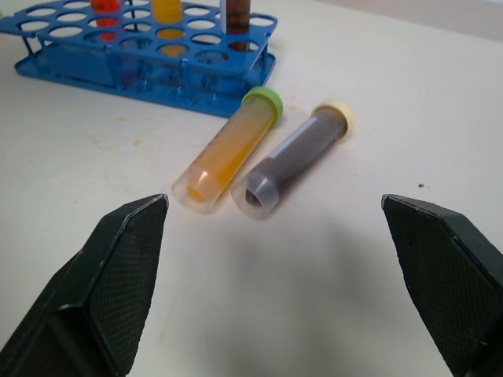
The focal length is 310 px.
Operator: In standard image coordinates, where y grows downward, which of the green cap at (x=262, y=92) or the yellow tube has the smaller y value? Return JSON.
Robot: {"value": "the green cap"}
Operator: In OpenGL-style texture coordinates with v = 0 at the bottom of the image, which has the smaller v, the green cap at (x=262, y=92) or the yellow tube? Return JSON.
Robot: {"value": "the yellow tube"}
